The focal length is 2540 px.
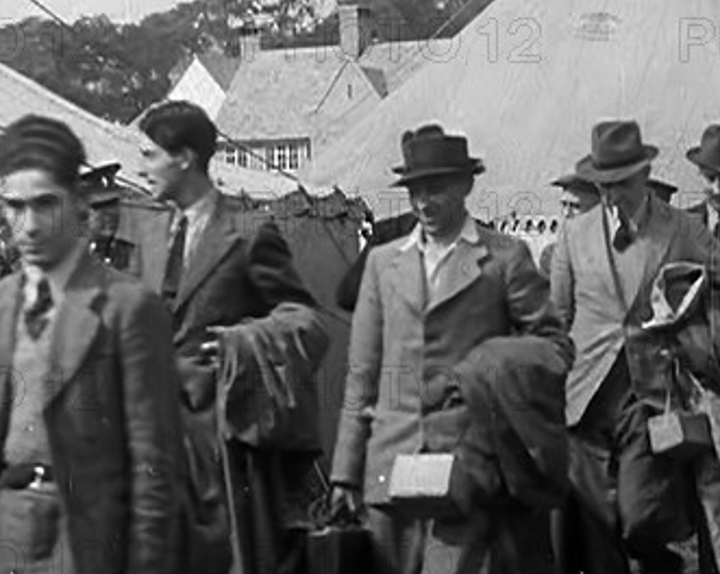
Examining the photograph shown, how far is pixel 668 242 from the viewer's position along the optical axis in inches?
276

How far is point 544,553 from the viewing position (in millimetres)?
6124

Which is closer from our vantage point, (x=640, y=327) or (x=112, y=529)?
(x=112, y=529)

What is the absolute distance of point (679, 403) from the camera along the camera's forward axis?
7140 millimetres

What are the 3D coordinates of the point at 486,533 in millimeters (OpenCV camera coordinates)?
(289, 566, 5811)

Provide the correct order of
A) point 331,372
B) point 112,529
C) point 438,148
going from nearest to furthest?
point 112,529 → point 438,148 → point 331,372

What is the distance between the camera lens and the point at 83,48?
545 centimetres

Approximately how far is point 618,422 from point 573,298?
38 cm

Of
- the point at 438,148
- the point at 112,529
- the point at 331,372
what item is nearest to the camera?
the point at 112,529

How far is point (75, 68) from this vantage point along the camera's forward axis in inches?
213

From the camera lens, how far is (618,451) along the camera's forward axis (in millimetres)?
7302

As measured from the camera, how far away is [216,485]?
5.43 meters

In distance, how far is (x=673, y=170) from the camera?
22.0 ft

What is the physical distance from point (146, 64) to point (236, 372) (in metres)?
0.69

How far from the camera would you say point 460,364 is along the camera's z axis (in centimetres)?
581

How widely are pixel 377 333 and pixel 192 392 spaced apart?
63cm

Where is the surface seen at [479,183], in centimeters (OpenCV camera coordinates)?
(28, -24, 594)

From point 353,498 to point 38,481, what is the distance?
4.47 ft

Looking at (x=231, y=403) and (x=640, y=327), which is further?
(x=640, y=327)

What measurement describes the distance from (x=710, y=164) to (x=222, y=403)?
1.47 meters

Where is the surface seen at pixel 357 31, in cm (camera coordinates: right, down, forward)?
(0, -56, 560)

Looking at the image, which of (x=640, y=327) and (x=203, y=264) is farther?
(x=640, y=327)

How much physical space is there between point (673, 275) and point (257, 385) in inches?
72.7
